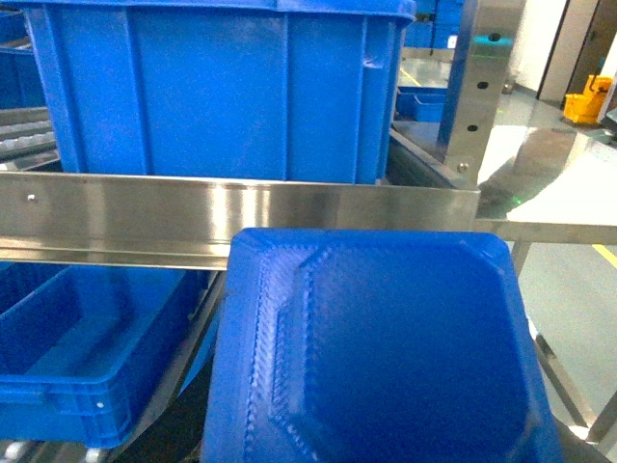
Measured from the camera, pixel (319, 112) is 0.35 meters away.
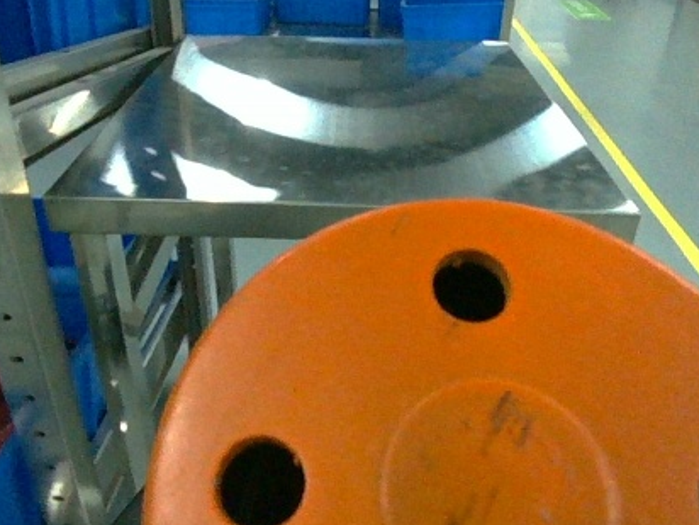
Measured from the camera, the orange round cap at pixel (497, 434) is 0.08 meters away.
